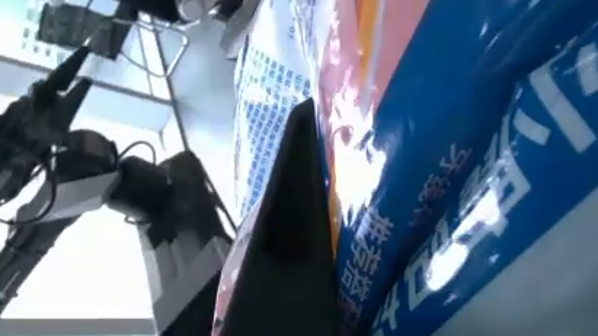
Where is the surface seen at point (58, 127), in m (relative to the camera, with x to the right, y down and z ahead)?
(-0.301, -0.051, 0.597)

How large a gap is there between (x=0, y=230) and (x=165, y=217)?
8.52 inches

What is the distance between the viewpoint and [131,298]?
2.00 meters

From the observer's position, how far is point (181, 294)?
1.960 feet

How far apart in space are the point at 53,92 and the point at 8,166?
0.11m

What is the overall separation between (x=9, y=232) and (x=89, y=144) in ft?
0.53

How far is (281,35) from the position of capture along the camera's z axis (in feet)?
0.38

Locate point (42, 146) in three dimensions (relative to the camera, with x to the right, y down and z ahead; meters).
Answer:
(-0.319, -0.028, 0.595)

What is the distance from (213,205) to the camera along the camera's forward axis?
64.6cm

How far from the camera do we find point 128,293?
202.9 cm

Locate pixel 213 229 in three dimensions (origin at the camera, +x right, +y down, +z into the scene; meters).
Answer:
(-0.111, 0.079, 0.626)

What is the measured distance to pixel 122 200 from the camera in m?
0.67

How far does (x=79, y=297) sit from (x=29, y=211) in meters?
1.46

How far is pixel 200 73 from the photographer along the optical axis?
2.85 meters

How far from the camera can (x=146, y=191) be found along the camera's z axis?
2.246 ft

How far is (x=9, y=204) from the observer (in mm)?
631
